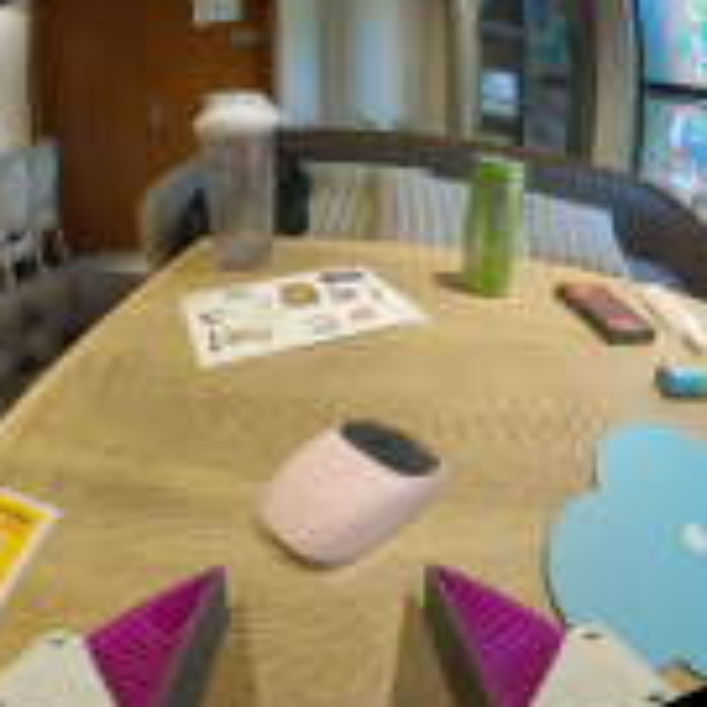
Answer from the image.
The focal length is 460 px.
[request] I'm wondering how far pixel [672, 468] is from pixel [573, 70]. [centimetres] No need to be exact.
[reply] about 287 centimetres
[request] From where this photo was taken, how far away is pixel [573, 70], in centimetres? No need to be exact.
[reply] about 214 centimetres
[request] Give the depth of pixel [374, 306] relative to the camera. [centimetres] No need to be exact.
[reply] about 46 centimetres
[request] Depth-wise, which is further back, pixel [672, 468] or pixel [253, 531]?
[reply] pixel [672, 468]
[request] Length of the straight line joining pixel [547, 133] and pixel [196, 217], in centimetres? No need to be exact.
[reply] about 221 centimetres
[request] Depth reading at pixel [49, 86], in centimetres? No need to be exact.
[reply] about 248 centimetres
